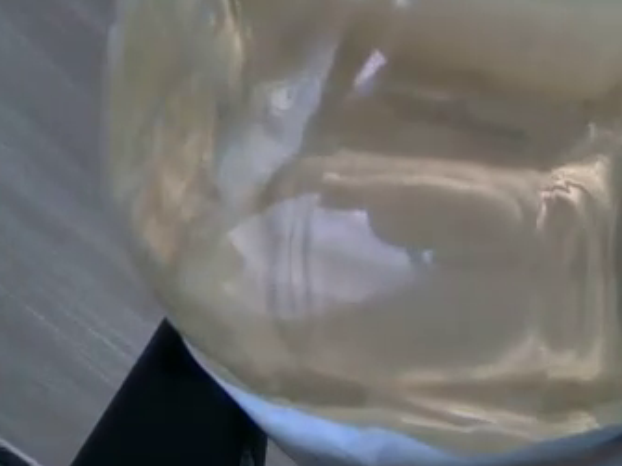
### What's the camera depth reading for the spot at (45, 203)? I need it in inches. Tell me briefly.
Around 17.3 in.

### What's the camera depth reading for the spot at (86, 307)? I need it in inches. Tell me briefly.
Depth: 16.7 in.

### What's the distance to the spot at (93, 173) from the camera position? I need it in inches. Answer in a sentence.
The depth is 18.0 in.

### Depth to the spot at (64, 54), please. I need it in inches. Tell me briefly.
Somewhere near 19.2 in.

### I'd like the distance from the camera to the spot at (36, 240). I need it in inches. Tell me briefly.
Roughly 16.8 in from the viewpoint.

